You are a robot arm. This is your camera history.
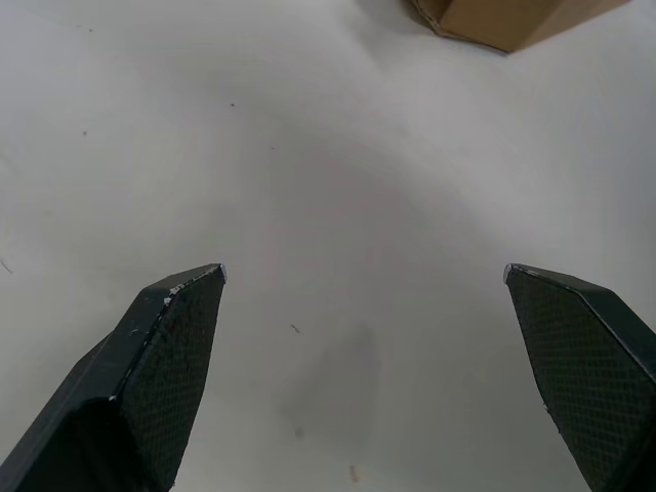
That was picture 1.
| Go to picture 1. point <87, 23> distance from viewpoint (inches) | 5.4 |
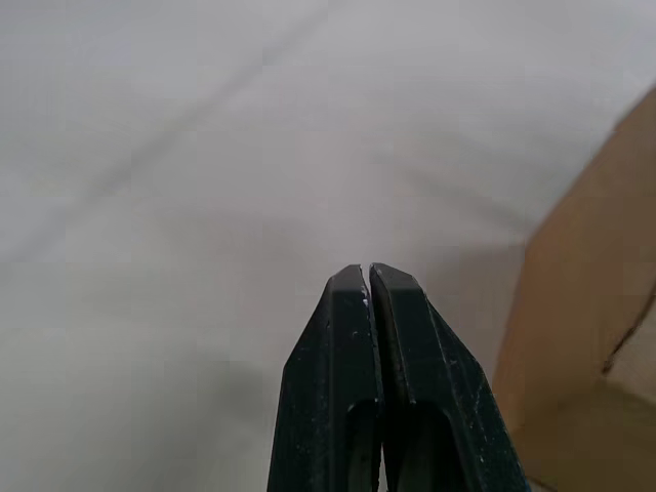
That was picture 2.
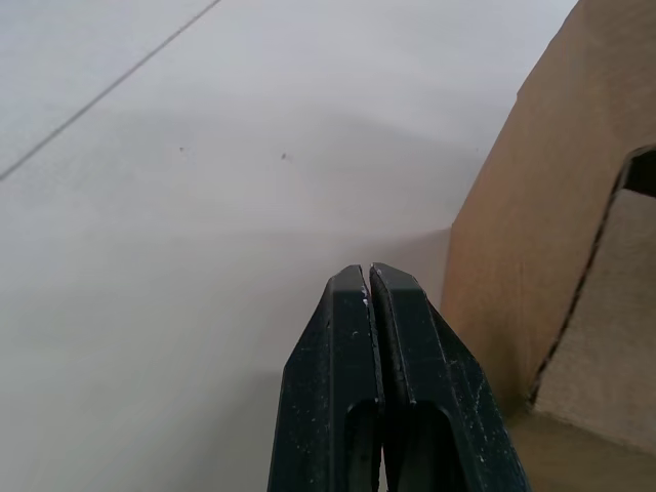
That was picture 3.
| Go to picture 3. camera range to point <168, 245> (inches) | 5.4 |
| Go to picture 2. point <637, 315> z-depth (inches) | 2.7 |
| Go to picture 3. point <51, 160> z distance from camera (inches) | 6.0 |
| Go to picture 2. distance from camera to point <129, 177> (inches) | 6.7 |
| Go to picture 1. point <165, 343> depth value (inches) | 2.6 |
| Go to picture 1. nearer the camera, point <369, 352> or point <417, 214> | point <369, 352> |
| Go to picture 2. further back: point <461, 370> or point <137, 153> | point <137, 153> |
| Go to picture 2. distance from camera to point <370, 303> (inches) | 2.9 |
